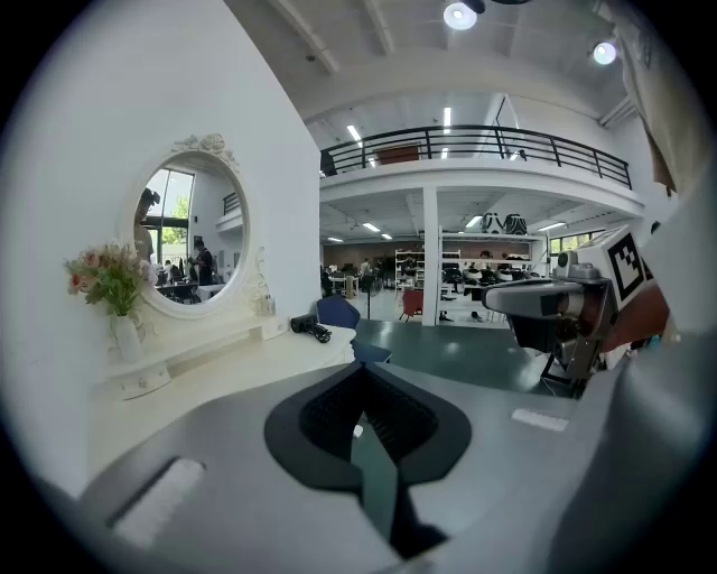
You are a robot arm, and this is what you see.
Query: Estimate the camera's range to the small container at pixel (269, 302). Measure in m.
Result: 0.7m
Query: Guess how far pixel (306, 305) is from the lens. Measure in m.
Result: 1.2m
Query: What's the depth to pixel (456, 175)? Measure in m.
Result: 2.2m
Query: Tell me the distance from the camera to pixel (499, 264). Measure in m.
Result: 2.4m
Query: distance from camera to pixel (482, 317)? Measure in m.
Result: 3.1m
Query: How far is it from the small container at pixel (269, 302) over to pixel (387, 229)? Measure in m.
Result: 4.2m
Query: What depth would a depth sensor at the camera report for pixel (223, 387)? Measure in m.
Result: 0.3m
Query: What's the camera's distance to pixel (387, 229)? Measure in m.
Result: 4.4m
